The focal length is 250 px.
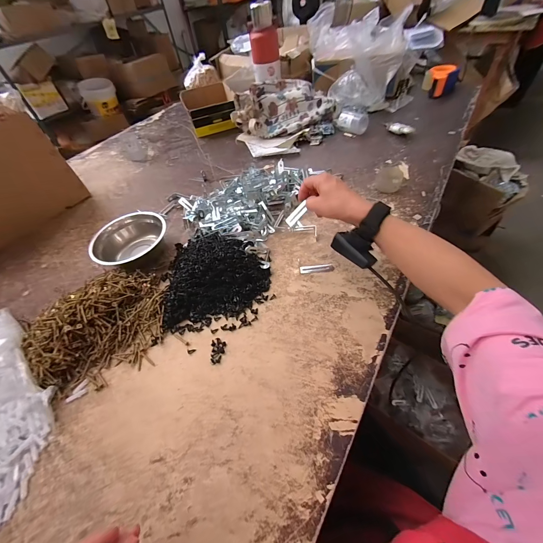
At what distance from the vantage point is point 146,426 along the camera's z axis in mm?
341

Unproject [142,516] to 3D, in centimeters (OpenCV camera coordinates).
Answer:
(-14.4, 27.3, 28.0)

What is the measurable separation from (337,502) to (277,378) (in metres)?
0.233

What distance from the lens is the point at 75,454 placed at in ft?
1.084

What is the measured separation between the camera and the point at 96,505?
0.293m

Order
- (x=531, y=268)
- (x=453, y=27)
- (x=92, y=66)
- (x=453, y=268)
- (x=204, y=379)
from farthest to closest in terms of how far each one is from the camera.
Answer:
(x=92, y=66)
(x=453, y=27)
(x=531, y=268)
(x=204, y=379)
(x=453, y=268)

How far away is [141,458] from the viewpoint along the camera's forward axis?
0.318 metres

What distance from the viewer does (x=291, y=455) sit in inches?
11.74

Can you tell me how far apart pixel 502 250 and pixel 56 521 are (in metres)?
1.751

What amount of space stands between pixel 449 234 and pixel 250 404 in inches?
51.86

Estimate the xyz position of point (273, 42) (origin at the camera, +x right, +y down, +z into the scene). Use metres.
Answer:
(0.005, -0.772, 0.846)

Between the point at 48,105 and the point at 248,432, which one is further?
the point at 48,105

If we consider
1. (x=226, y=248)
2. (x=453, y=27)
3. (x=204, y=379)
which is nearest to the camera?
(x=204, y=379)

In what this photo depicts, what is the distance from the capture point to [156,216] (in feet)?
1.795

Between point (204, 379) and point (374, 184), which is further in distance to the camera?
point (374, 184)

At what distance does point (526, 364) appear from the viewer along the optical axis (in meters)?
0.210

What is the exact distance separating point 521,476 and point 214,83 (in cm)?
133.0

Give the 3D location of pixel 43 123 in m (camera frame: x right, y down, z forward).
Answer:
(-1.622, -1.051, 1.783)

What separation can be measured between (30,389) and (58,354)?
0.174ft

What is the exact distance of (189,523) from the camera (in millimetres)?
273

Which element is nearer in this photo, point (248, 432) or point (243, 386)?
point (248, 432)

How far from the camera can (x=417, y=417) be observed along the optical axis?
0.767 m

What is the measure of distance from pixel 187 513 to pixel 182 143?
99.7 cm
